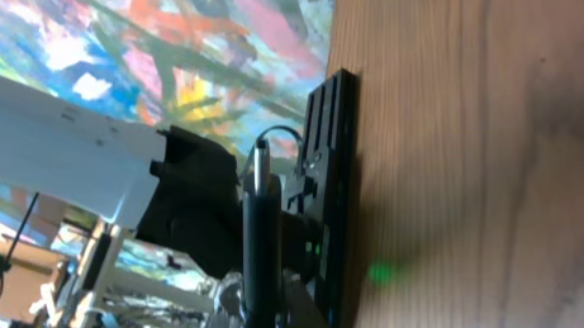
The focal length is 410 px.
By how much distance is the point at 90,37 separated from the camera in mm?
978

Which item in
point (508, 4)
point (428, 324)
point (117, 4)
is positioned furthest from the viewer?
point (117, 4)

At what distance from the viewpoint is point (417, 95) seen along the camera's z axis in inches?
13.95

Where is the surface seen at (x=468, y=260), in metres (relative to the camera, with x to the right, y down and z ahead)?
(0.103, 0.057, 0.254)

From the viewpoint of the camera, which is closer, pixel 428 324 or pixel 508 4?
pixel 428 324

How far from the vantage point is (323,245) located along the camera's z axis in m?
0.340

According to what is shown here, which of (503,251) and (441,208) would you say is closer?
(503,251)

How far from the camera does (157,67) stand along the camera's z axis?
1046mm

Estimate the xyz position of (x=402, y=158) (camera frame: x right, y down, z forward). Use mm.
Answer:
(87, -4, 339)

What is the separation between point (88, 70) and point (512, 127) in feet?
3.638

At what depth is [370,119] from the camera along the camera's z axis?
39.8 centimetres

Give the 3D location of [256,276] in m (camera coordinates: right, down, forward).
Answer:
(-0.007, 0.023, 0.084)

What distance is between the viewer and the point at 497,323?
0.738 feet

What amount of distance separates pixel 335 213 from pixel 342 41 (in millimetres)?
253

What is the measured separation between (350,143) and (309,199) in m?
0.074

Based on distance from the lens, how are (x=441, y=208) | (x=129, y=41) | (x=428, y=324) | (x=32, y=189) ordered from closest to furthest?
(x=32, y=189) → (x=428, y=324) → (x=441, y=208) → (x=129, y=41)

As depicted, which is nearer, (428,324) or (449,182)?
(428,324)

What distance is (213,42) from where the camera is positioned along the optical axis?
94.7 cm

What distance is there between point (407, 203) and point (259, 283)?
0.814 ft

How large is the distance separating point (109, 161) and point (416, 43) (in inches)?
11.27

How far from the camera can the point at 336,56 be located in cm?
51.4

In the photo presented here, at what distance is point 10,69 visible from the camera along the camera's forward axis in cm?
112.7

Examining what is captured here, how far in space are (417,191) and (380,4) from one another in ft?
0.843
